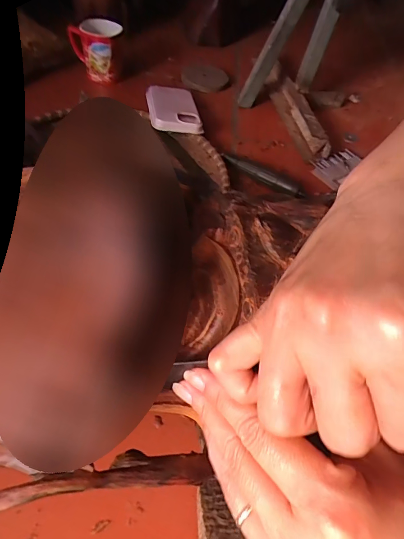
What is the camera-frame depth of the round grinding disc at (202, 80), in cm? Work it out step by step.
Opposite edges: (181, 74), (228, 82)
Real size across the line of sight ≈ 10.3 cm
Apparent size = √((228 − 181)² + (82 − 74)²) = 48 px
Focal length ≈ 360 px
Distance = focal length × real size / apparent size = 360 × 10.3 / 48 = 77.3 cm
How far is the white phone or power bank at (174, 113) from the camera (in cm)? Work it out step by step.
Opposite edges: (148, 112), (198, 112)
Real size across the line of sight ≈ 9.3 cm
Apparent size = 198 − 148 = 50 px
Distance = focal length × real size / apparent size = 360 × 9.3 / 50 = 67.0 cm
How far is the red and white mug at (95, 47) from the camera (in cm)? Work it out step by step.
Opposite edges: (95, 18), (95, 82)
Real size across the line of sight ≈ 12.8 cm
Apparent size = 82 − 18 = 64 px
Distance = focal length × real size / apparent size = 360 × 12.8 / 64 = 72.0 cm
